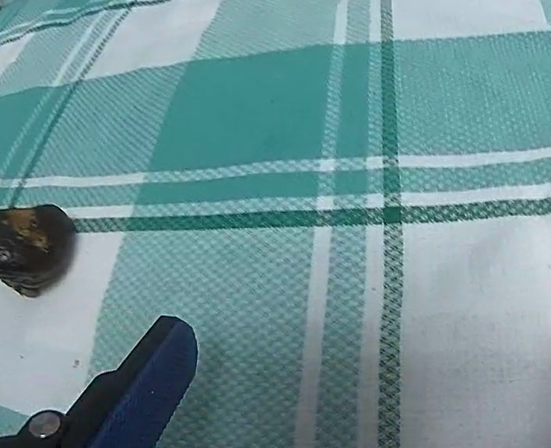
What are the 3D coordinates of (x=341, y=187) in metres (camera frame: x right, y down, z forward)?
(0.022, -0.012, 0.163)

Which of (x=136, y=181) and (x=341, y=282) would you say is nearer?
(x=341, y=282)

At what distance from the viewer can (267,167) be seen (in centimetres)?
17.7

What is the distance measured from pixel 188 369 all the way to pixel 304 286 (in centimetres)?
4.7

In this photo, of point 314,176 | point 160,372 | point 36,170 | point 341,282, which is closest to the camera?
point 160,372

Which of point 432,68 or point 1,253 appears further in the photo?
point 432,68

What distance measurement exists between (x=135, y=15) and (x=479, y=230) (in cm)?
25.6

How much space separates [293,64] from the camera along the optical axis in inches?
8.25

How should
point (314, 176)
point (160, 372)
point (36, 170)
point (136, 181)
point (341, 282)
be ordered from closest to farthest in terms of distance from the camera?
point (160, 372)
point (341, 282)
point (314, 176)
point (136, 181)
point (36, 170)

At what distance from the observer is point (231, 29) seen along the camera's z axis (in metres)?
0.242

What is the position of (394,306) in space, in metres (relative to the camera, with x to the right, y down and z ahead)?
(0.034, 0.024, 0.133)

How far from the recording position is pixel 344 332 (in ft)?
0.439

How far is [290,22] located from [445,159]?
0.400ft

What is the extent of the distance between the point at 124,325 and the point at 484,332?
0.114 m

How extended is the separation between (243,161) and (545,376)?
0.129 meters

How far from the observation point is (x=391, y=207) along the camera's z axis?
0.153 m

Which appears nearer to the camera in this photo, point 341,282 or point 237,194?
point 341,282

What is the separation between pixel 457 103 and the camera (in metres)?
0.170

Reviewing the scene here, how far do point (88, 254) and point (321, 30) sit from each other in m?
0.148

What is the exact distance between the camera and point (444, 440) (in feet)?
0.356

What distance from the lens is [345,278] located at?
143 mm

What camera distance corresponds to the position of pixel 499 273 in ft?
0.422

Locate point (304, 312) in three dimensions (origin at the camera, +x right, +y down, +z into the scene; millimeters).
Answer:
(8, 26, 141)
